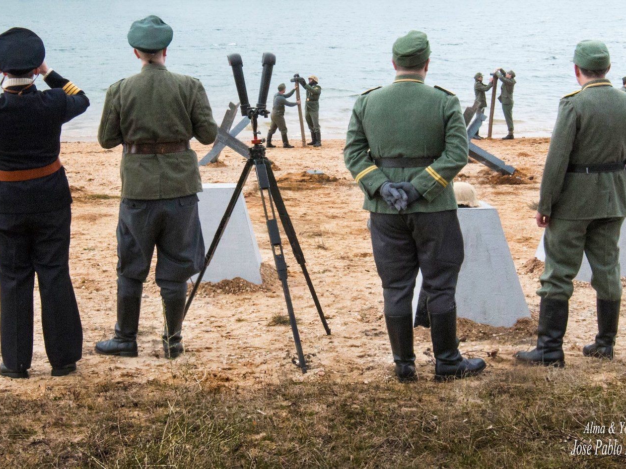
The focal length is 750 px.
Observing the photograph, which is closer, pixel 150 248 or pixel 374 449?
pixel 374 449

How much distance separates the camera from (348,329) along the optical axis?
4.91 m

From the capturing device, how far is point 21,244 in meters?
3.87

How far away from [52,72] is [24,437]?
1.90m

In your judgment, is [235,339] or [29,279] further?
[235,339]

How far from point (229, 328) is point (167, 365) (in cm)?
82

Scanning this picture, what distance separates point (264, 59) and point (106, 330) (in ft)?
7.05

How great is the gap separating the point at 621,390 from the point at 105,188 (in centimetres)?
835

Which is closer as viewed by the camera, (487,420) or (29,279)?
(487,420)

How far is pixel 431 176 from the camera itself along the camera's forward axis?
11.7ft

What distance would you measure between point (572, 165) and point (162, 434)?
2.50 meters

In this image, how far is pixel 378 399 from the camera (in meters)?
3.54

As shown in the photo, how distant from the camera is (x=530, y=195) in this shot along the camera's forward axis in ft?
33.0

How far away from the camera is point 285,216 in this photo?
13.8 feet

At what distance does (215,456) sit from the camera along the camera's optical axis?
116 inches

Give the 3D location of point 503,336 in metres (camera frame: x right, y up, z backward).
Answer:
(1.20, -0.64, -4.68)

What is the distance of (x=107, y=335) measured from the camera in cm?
483

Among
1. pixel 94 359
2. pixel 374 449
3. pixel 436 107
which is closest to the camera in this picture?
pixel 374 449

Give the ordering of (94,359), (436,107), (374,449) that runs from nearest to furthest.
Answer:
(374,449), (436,107), (94,359)

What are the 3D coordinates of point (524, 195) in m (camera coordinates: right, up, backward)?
(2.86, 0.52, -10.04)

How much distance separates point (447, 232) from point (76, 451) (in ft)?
6.44

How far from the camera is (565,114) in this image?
12.7 feet

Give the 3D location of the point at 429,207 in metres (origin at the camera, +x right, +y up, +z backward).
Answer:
(0.57, 0.13, -3.64)
